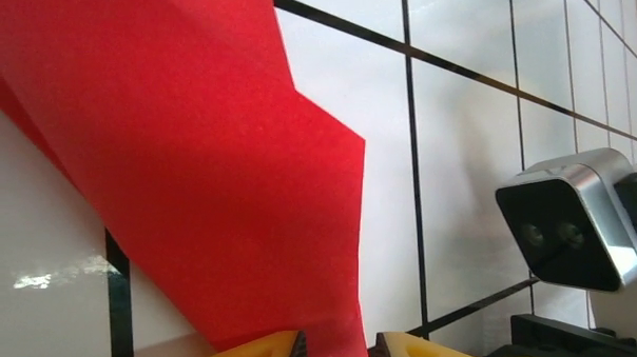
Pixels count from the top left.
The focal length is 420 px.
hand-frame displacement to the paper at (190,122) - Left: 0.029 m, then up: 0.050 m, then forward: 0.008 m.
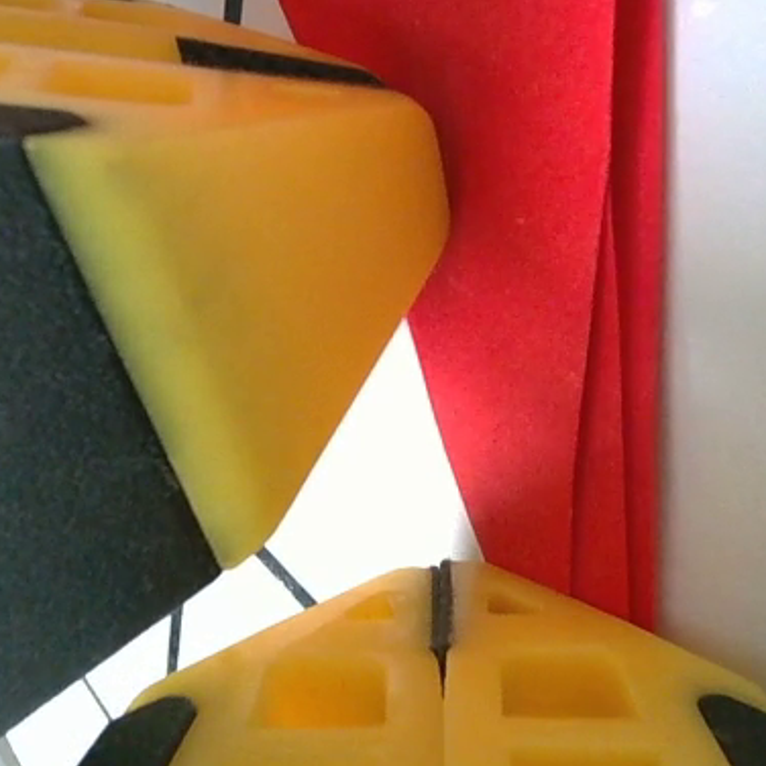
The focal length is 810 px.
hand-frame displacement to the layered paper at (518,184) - Right: 0.007 m, then up: 0.049 m, then forward: 0.005 m.
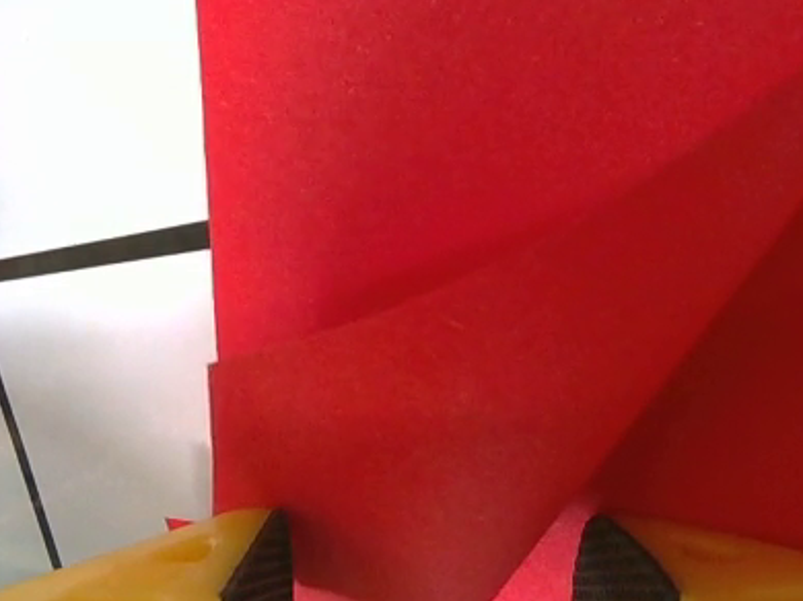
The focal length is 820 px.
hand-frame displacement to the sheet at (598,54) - Right: 0.012 m, then up: 0.056 m, then forward: 0.003 m.
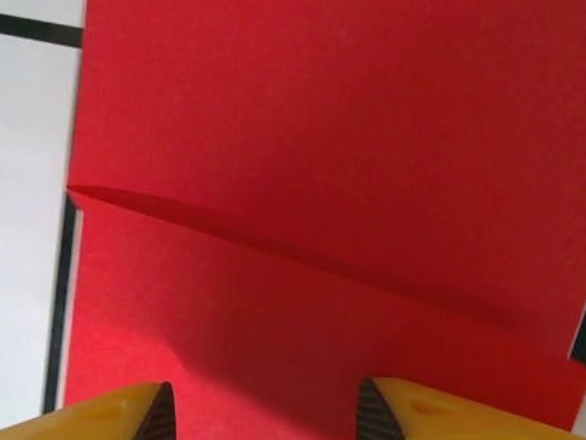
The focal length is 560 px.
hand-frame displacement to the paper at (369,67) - Right: 0.017 m, then up: 0.050 m, then forward: 0.027 m.
